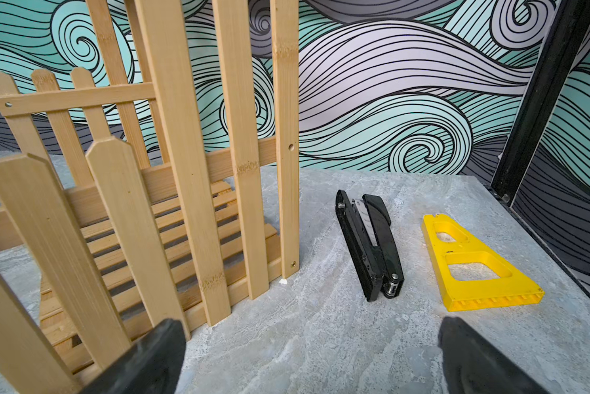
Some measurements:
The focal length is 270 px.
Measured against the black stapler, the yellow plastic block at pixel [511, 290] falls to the right in the image.
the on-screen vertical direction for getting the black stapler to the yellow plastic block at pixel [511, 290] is down
